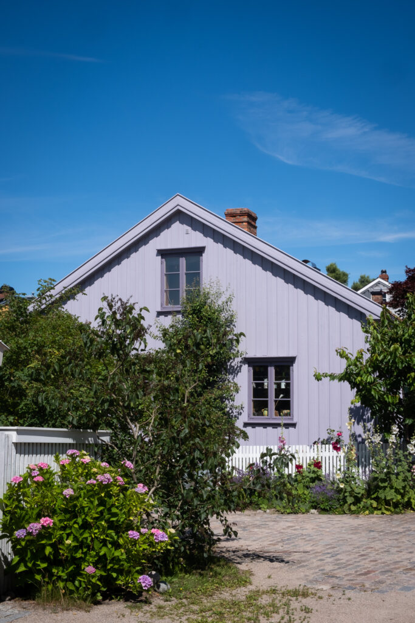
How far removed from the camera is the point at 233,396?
17594mm

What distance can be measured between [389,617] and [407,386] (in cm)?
829

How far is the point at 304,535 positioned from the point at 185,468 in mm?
3854

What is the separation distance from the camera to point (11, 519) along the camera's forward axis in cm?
662

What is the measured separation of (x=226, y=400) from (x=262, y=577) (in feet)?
31.7

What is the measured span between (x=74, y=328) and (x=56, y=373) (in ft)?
8.63

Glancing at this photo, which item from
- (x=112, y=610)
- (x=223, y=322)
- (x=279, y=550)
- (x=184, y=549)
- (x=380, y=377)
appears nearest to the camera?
(x=112, y=610)

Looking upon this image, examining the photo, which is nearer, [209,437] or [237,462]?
[209,437]

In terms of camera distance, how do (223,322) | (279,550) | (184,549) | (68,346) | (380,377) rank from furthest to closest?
(223,322) > (380,377) > (68,346) > (279,550) > (184,549)

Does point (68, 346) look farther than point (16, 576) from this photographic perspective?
Yes

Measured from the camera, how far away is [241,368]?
701 inches

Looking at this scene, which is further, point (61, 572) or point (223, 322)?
point (223, 322)

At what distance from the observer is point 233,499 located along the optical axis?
797cm

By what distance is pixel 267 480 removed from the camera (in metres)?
8.34

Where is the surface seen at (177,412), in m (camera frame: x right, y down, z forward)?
(-0.36, 1.21, 8.18)

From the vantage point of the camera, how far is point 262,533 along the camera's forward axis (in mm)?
11039

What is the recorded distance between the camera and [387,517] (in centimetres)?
1257

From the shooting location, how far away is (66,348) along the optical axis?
12.0 m

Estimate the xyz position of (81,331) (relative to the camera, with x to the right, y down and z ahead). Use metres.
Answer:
(-2.07, 0.33, 11.25)

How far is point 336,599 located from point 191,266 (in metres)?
12.7

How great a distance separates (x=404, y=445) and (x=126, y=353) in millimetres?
8926

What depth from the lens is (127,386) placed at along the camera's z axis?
26.8 feet

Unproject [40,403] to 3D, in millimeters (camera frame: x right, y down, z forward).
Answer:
(-2061, 1128, 8414)
